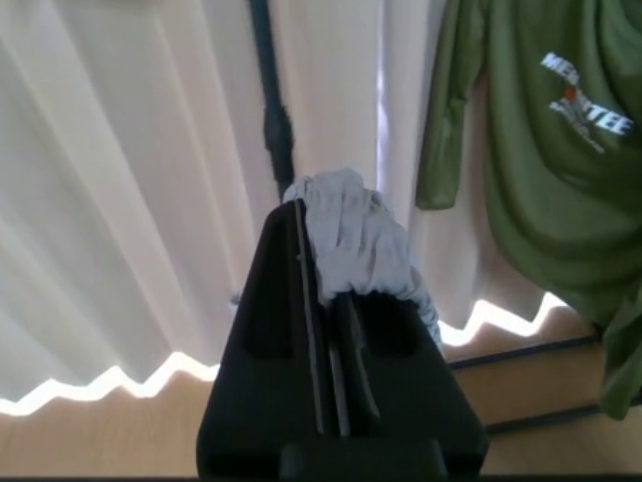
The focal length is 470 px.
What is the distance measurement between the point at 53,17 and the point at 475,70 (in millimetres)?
566

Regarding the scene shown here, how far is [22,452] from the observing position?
3.892ft

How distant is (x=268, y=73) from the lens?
481 millimetres

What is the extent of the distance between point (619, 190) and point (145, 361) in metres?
1.092

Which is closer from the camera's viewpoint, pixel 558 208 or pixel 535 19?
pixel 535 19

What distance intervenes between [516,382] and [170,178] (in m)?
0.966

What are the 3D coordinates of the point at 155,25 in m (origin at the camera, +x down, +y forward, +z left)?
(-0.294, 0.614, 0.227)

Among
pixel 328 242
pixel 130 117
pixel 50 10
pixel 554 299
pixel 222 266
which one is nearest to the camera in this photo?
pixel 328 242

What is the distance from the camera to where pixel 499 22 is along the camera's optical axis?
62.4 cm

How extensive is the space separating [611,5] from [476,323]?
0.903 meters

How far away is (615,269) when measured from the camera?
2.411 ft

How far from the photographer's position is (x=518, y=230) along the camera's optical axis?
32.24 inches

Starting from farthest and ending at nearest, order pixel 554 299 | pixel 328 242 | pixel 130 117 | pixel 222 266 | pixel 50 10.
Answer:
1. pixel 554 299
2. pixel 222 266
3. pixel 130 117
4. pixel 50 10
5. pixel 328 242

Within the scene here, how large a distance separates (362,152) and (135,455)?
96.2cm

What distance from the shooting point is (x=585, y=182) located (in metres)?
0.695

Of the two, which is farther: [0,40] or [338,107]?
[338,107]

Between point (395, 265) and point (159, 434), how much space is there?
128.9 centimetres

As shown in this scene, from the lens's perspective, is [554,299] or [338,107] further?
[554,299]

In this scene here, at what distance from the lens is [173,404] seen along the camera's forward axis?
124.5cm

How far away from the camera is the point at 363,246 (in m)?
0.098

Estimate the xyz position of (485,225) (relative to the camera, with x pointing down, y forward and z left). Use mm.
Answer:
(-33, 991, -330)

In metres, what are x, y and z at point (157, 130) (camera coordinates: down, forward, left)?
(-0.171, 0.705, 0.255)

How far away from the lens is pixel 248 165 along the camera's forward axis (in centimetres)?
76.4
